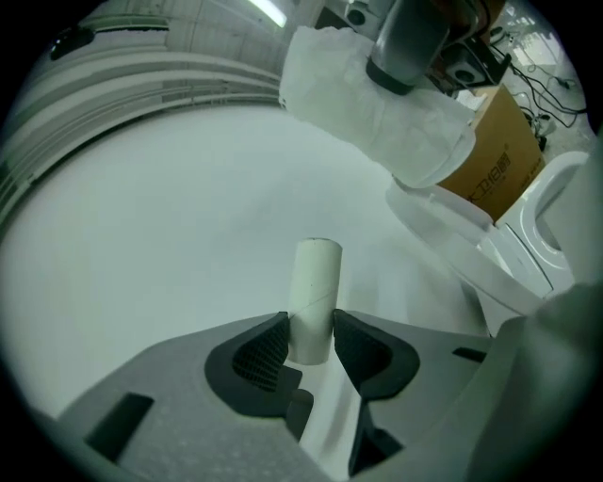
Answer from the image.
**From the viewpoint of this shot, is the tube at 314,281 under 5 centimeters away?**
No.

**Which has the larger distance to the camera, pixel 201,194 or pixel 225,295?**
The farther one is pixel 201,194.

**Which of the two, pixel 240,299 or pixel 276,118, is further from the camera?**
Pixel 276,118, it's more distant.

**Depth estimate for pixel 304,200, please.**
Maybe 41.1 centimeters.

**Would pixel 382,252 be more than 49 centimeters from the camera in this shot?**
No.

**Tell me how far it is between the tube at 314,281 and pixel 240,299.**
Roughly 15.8 centimeters in a straight line.

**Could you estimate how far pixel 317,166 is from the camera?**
59.8 centimeters, roughly.

